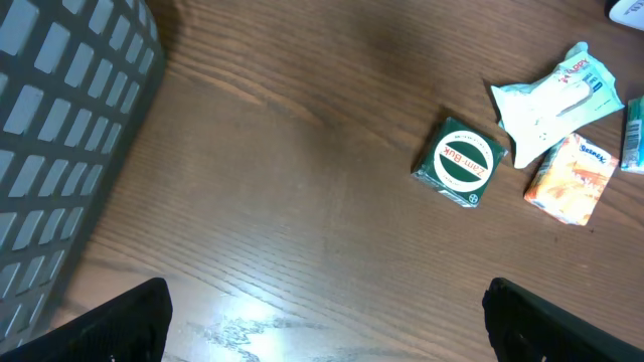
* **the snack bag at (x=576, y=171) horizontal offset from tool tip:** right: 232 mm
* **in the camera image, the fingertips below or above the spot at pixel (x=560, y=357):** above
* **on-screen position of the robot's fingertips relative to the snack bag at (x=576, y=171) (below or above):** below
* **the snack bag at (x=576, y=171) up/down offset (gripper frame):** down: 50 mm
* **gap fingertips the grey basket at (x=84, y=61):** 206 mm
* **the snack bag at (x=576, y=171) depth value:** 298 mm
